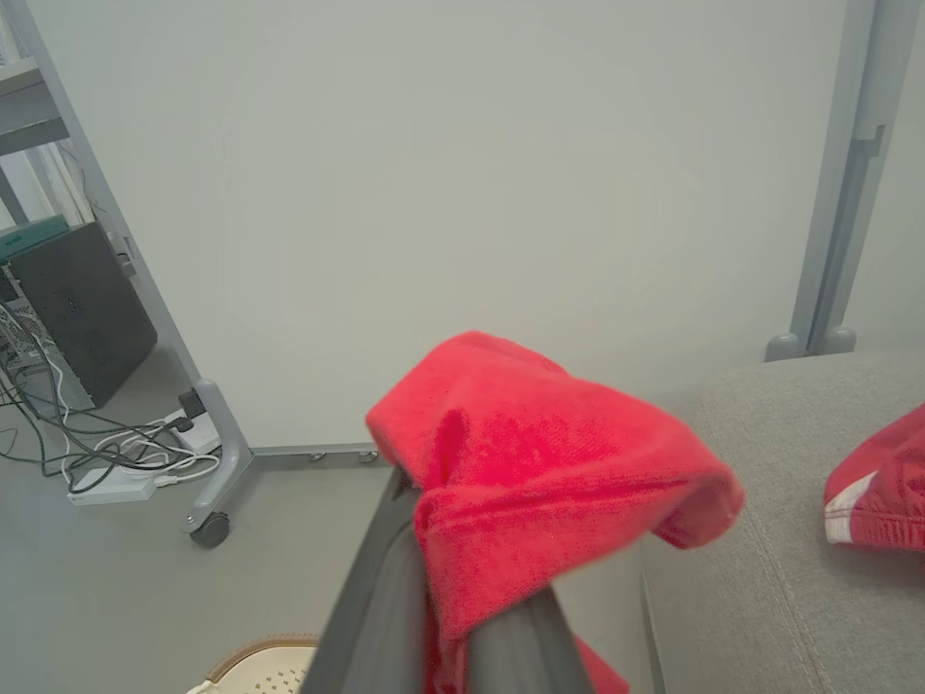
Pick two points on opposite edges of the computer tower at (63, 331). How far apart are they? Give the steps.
Actual size ≈ 47.1 cm
Endpoints: (22, 252), (102, 405)
Apparent size = √((102 - 22)² + (405 - 252)²) = 173 px
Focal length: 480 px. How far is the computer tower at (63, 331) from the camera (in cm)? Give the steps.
Depth = focal length · actual size / apparent size = 480 · 47.1 / 173 = 130.7 cm
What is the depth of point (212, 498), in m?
0.860
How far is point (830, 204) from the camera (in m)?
0.590
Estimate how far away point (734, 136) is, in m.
0.565
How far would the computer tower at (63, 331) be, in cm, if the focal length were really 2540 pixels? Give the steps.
Depth = focal length · actual size / apparent size = 2540 · 47.1 / 173 = 691.5 cm
